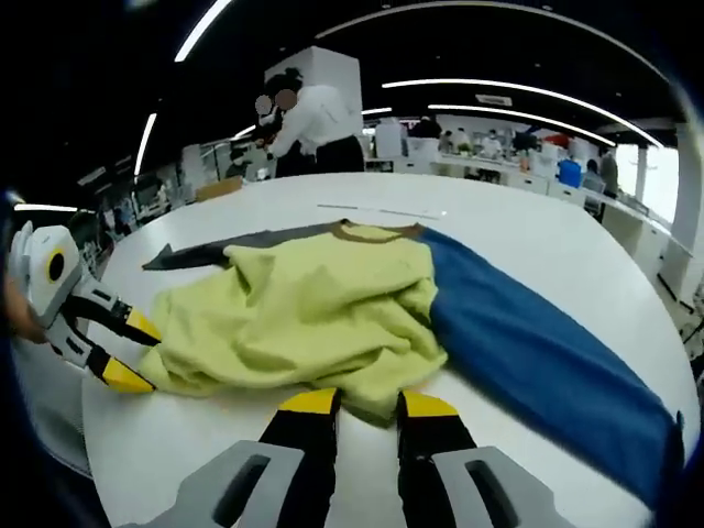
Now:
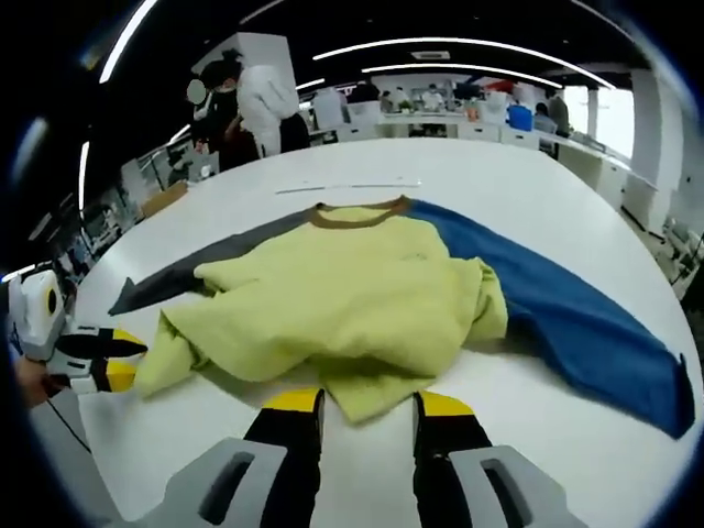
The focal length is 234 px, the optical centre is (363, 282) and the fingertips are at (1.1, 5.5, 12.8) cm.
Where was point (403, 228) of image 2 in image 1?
[405, 249]
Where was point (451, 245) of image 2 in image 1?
[439, 268]
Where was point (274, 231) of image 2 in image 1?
[300, 234]
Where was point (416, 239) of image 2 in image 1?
[413, 259]
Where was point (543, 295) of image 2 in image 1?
[523, 323]
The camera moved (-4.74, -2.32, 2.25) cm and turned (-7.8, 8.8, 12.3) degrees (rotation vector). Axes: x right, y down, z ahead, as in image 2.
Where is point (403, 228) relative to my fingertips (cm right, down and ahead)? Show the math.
In image 1: (405, 249)
Lens distortion: small
Without the rotation = (405, 249) rotated by (7.8, -8.8, -12.3) degrees = (358, 212)
Parallax in x = 358 - 403 = -45 px
Pixels from centre = 358 - 363 = -5 px
Depth = (focal length * move right - pixels from centre * move ahead) / parallax = (234 * (-4.74) - (-5) * 2.25) / (-45) = (-1109.16 - (-11.25)) / (-45) = -1097.91 / (-45) = 24.4 cm
Right of the camera ≈ 4.3 cm
Down from the camera ≈ -5.9 cm
From the fingertips = (right, down, depth) - fingertips = (4.3, -5.9, 24.4) - (1.1, 5.5, 12.8) = (3.2, -11.4, 11.6) cm
Between the fingers? no
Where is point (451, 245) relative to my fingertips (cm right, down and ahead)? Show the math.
In image 1: (439, 268)
Lens distortion: small
Without the rotation = (439, 268) rotated by (7.8, -8.8, -12.3) degrees = (394, 225)
Parallax in x = 394 - 451 = -57 px
Pixels from centre = 394 - 363 = 31 px
Depth = (focal length * move right - pixels from centre * move ahead) / parallax = (234 * (-4.74) - 31 * 2.25) / (-57) = (-1109.16 - 69.75) / (-57) = -1178.91 / (-57) = 20.7 cm
Right of the camera ≈ 8.3 cm
Down from the camera ≈ -3.5 cm
From the fingertips = (right, down, depth) - fingertips = (8.3, -3.5, 20.7) - (1.1, 5.5, 12.8) = (7.2, -9.0, 7.9) cm
Between the fingers? no
